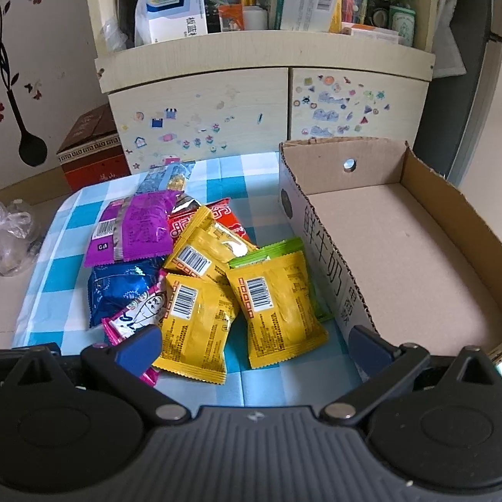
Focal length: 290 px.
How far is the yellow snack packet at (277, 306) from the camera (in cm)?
24.3
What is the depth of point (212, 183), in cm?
39.0
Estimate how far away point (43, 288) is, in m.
0.287
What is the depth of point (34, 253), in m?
0.692
